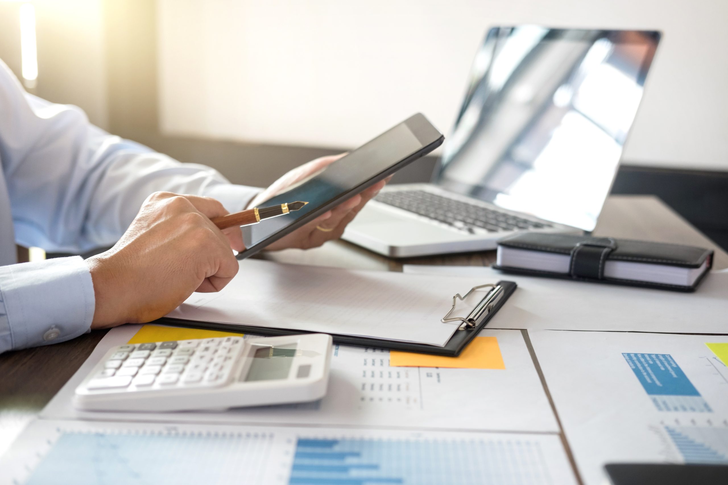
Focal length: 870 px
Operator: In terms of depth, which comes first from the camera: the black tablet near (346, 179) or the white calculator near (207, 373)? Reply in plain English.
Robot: Of the black tablet near (346, 179) and the white calculator near (207, 373), the lower depth value goes to the white calculator.
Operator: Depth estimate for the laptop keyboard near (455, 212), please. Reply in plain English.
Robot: From the lens, the laptop keyboard near (455, 212) is about 83.3 cm away.
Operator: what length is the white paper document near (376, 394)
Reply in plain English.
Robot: The actual length of the white paper document near (376, 394) is close to 26.5 cm.
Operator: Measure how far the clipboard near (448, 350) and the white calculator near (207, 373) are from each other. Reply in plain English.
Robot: Going straight from the clipboard near (448, 350) to the white calculator near (207, 373) covers 14.5 cm.
